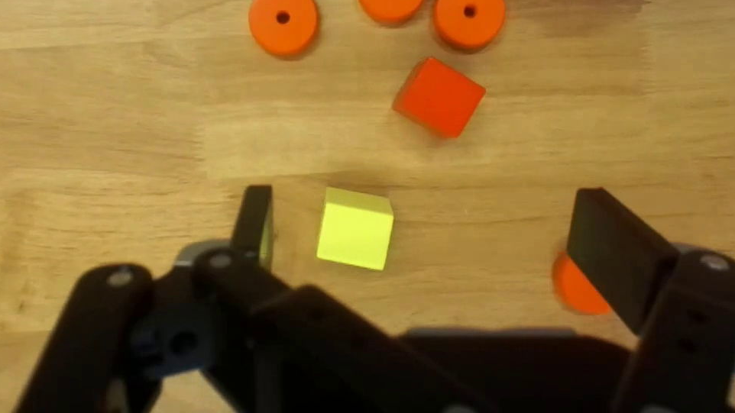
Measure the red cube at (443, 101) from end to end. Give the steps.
Physical span ≈ 3.5 cm
Edges: (407, 79), (471, 118)
Span in the image = √((471 − 407)² + (118 − 79)²) = 75 px
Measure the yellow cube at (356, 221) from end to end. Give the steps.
Physical span ≈ 3.8 cm
Edges: (349, 264), (362, 193)
Span in the image = √((362 − 349)² + (264 − 193)²) = 72 px
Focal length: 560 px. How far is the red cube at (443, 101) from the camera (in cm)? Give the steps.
Depth = focal length × physical span / span in the image = 560 × 3.5 / 75 = 26.1 cm
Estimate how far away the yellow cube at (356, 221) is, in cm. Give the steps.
Depth = focal length × physical span / span in the image = 560 × 3.8 / 72 = 29.6 cm
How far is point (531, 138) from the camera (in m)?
0.302
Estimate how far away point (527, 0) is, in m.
0.301
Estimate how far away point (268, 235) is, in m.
0.139
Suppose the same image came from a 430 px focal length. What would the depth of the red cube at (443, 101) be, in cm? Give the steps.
Depth = focal length × physical span / span in the image = 430 × 3.5 / 75 = 20.1 cm
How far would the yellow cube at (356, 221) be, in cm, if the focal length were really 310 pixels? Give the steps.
Depth = focal length × physical span / span in the image = 310 × 3.8 / 72 = 16.4 cm
